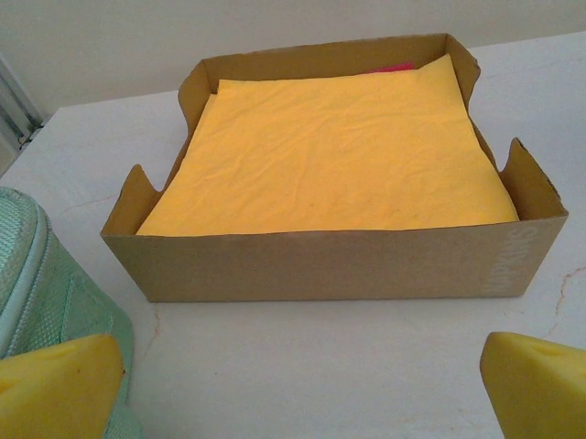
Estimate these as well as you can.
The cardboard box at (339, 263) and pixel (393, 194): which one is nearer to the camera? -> the cardboard box at (339, 263)
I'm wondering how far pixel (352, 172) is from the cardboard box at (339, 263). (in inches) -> 3.0 inches
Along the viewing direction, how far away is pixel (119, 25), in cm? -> 37.9 centimeters
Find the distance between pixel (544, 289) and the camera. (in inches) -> 7.2 inches
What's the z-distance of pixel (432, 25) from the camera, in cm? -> 40.0 centimeters
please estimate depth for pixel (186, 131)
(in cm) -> 33.8 centimeters
